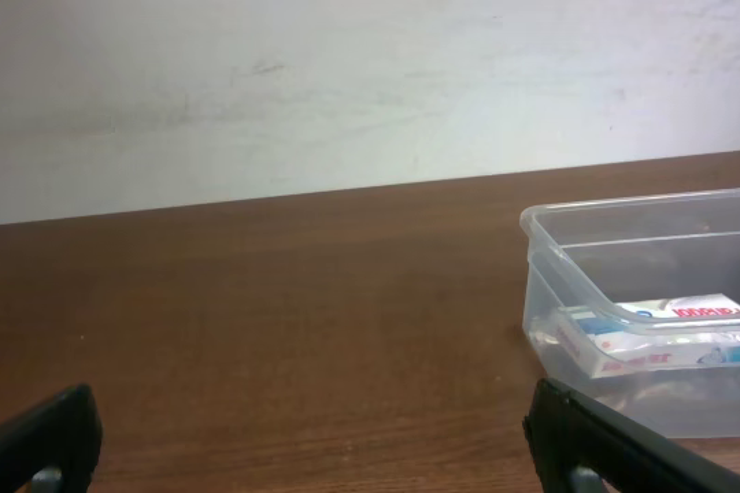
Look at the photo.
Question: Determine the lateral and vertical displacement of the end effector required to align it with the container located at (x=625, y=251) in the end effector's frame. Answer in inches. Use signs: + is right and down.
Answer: (9.0, 3.0)

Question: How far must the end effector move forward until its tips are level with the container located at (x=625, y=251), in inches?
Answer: 8.8

